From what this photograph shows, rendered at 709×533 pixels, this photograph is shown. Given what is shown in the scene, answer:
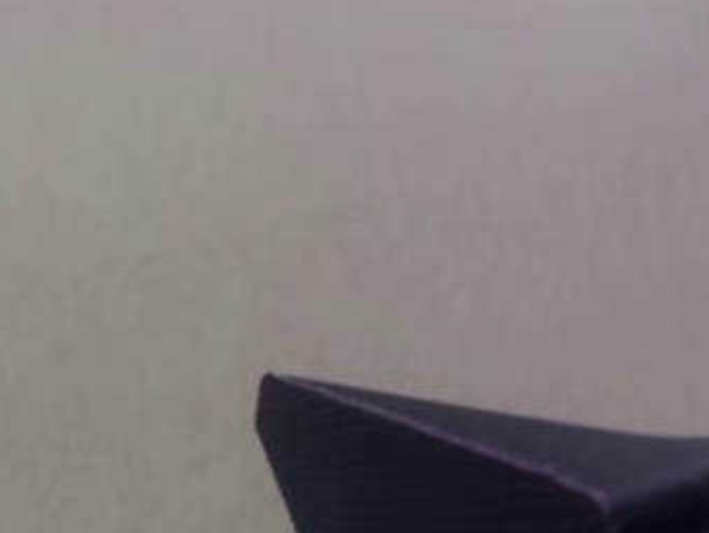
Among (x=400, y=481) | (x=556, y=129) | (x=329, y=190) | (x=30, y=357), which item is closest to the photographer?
(x=400, y=481)

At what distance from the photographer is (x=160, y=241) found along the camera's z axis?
228mm

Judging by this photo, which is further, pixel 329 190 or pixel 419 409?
pixel 329 190

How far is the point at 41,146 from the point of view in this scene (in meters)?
0.215

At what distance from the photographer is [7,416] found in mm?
190

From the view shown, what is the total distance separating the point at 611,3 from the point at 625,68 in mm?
47

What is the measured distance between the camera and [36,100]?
0.218 meters

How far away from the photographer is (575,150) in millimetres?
345

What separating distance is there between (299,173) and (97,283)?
8.5 centimetres

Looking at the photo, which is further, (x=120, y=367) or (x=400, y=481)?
(x=120, y=367)

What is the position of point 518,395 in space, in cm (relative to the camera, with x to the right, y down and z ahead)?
(6.9, 5.0, 28.8)

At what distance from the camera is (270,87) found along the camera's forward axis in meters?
0.265

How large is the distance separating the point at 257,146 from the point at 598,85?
21.5 centimetres

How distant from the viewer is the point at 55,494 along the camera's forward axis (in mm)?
192

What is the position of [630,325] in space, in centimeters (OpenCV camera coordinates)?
(13.8, 2.9, 33.5)

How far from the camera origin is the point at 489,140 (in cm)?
31.5

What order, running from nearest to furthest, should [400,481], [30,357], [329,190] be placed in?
[400,481] < [30,357] < [329,190]

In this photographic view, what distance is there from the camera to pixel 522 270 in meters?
0.305

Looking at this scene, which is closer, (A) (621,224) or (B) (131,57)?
(B) (131,57)

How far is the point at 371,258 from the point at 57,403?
0.122 m

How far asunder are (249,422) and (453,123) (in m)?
0.154

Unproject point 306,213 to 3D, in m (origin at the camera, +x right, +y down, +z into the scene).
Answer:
(-0.017, -0.018, 0.258)

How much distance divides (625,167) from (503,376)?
0.480 feet
